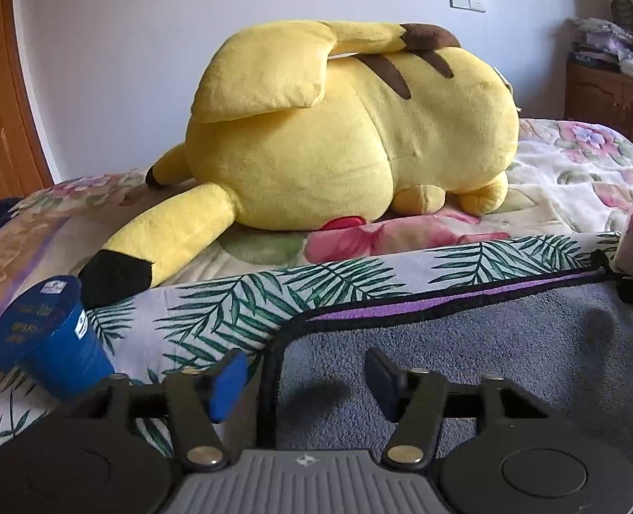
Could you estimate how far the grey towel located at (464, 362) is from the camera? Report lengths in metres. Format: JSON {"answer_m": 0.162}
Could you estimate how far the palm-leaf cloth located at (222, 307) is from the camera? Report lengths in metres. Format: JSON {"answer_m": 0.229}
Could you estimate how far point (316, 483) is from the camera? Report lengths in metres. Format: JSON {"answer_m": 0.050}
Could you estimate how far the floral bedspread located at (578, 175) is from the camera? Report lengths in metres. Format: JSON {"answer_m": 0.437}
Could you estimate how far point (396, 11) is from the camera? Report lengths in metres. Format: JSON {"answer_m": 1.027}
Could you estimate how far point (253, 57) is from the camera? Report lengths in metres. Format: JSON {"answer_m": 0.252}
